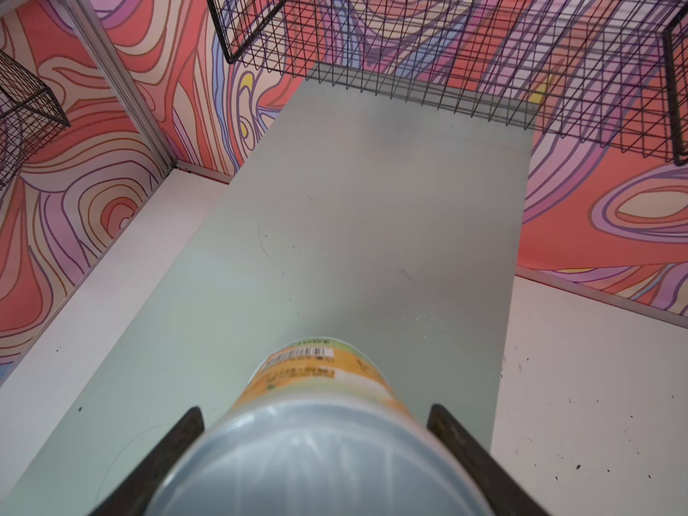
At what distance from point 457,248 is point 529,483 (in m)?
0.43

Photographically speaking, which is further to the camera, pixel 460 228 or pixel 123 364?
pixel 460 228

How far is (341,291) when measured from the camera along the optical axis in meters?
0.18

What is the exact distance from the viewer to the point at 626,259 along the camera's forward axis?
53.9 centimetres

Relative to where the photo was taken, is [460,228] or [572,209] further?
[572,209]

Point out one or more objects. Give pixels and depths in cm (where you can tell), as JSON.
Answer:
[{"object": "counter", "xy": [360, 214], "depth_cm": 21.2}, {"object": "can", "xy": [317, 384]}]

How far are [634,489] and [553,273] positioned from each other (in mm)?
313

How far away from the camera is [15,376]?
466 millimetres

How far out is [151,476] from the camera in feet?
0.20

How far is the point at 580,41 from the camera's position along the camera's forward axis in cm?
34.2

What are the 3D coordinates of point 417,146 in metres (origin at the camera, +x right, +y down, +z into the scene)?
(0.058, -0.084, 0.242)

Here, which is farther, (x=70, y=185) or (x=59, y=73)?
(x=70, y=185)

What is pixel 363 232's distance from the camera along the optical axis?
0.671ft

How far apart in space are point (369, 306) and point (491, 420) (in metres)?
0.08

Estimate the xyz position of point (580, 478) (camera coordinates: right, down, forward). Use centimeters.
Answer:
(32.6, 28.8, 44.7)

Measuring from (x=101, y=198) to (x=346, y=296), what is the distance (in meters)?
0.72

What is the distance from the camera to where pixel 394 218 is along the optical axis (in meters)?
0.21

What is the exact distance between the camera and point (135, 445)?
0.458ft
